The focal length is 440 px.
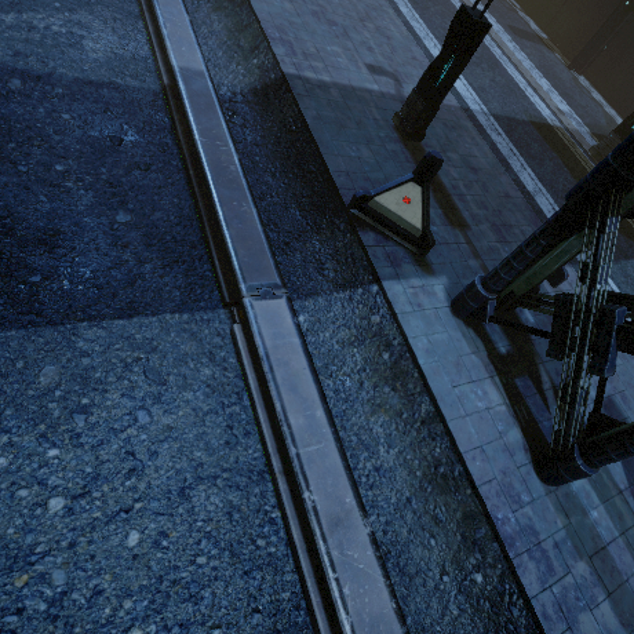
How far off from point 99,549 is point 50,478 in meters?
0.90

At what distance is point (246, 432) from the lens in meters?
5.87

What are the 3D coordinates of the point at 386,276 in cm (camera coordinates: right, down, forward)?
(109, -64, 673)

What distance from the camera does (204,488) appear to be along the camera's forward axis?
5.36m

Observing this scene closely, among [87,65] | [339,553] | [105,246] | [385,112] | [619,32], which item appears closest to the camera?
[339,553]

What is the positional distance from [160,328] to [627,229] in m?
11.6

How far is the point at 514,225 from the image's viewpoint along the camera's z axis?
8.93m

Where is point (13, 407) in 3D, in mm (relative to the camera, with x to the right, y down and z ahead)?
(-3307, 977, 5125)

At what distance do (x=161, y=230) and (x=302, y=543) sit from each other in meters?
4.91

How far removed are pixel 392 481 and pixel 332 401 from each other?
4.38 feet

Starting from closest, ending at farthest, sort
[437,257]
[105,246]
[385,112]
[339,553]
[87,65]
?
[339,553] < [105,246] < [437,257] < [87,65] < [385,112]

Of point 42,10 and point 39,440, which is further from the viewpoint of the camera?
point 42,10

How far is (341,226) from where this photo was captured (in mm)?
7294

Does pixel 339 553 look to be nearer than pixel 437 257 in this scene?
Yes

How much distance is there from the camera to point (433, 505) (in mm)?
5656

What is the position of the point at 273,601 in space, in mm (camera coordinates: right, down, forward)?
(-457, 3120, 5013)

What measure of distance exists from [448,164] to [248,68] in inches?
186

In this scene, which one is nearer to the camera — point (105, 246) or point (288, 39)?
point (105, 246)

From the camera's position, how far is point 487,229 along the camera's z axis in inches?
333

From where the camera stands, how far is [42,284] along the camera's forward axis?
5939 millimetres

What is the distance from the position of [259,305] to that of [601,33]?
18.4 metres

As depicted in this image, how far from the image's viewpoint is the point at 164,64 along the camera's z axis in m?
8.87

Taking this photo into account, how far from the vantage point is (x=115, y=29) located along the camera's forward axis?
9206 mm
